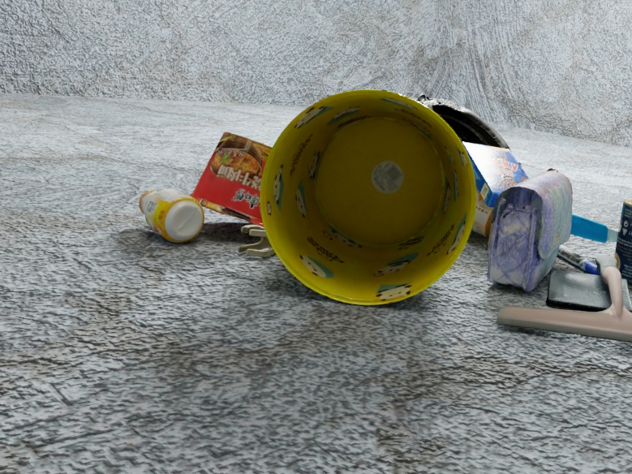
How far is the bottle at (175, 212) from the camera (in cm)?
97.5
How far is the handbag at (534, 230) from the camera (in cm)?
96.4
